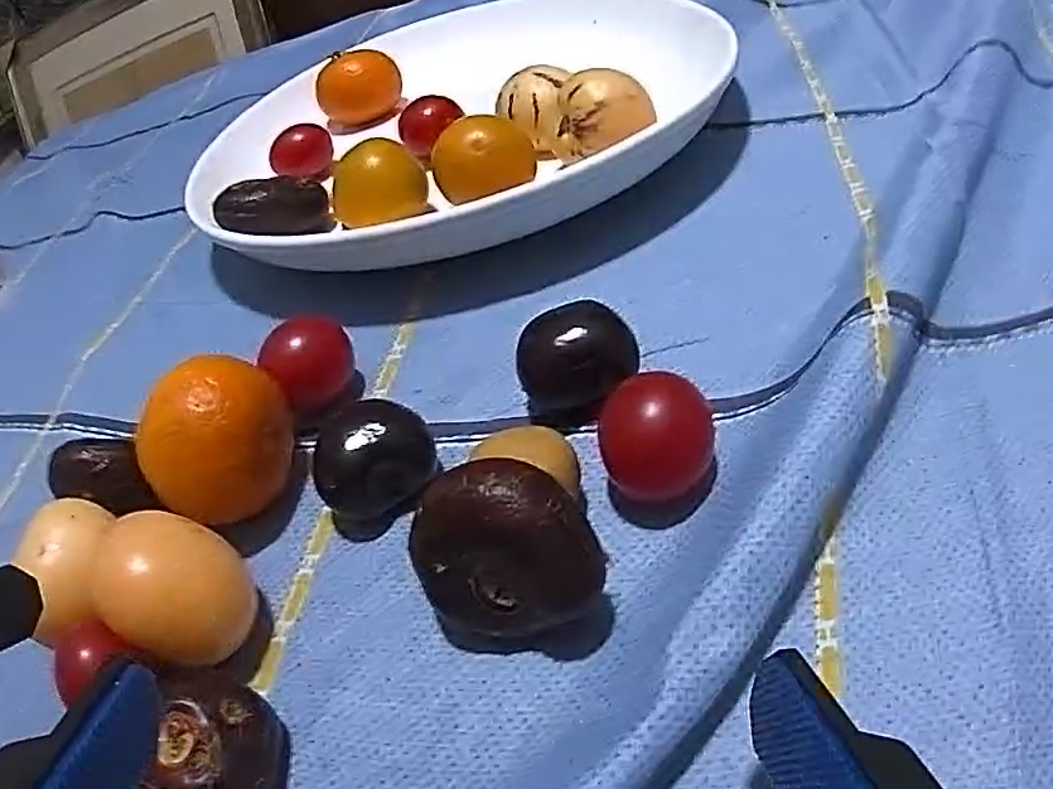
Starting from the cloth near (989, 308), which way in the image do you go to reach the red tomato near (302, 154): up or down? Return JSON.

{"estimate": "up"}

If the cloth near (989, 308) were picked up and set down at the red tomato near (302, 154), which way would it have moved across the image: left or right? Return JSON.

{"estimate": "left"}

Quick check: is the red round fruit near (652, 421) more than 1 centimetre wide? Return JSON.

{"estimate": true}

